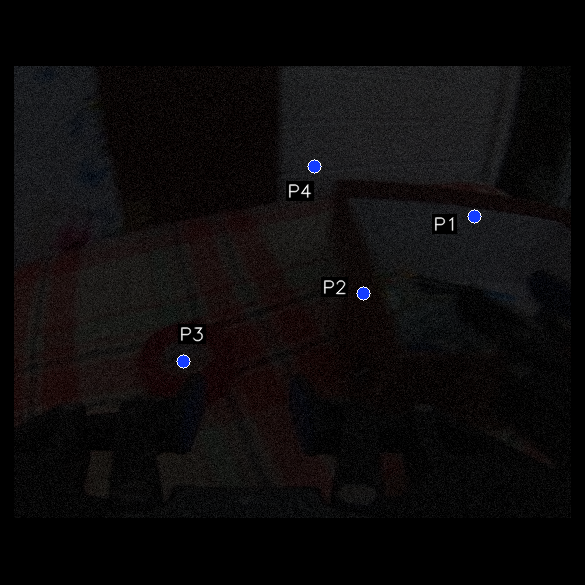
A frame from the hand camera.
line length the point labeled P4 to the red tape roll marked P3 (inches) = 13.3
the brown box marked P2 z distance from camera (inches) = 8.6
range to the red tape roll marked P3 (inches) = 9.8
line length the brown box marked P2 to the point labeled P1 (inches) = 6.5
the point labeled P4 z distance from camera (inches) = 19.2
